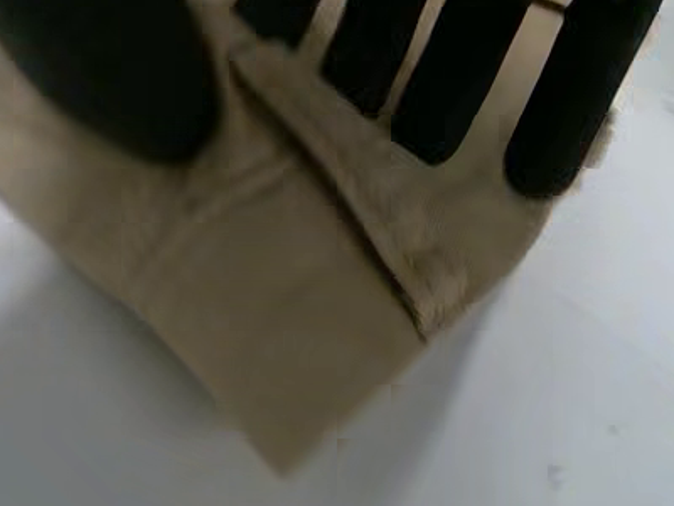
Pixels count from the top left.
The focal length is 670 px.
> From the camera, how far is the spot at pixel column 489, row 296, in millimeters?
170 mm
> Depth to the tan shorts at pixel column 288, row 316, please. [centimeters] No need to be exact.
14 cm
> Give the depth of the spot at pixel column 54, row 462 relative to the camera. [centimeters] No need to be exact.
11 cm
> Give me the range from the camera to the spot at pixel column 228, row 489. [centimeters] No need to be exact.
12 cm
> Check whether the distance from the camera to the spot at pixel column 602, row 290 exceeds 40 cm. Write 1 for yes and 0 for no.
0
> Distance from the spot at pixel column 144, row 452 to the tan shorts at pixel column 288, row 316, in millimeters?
38 mm
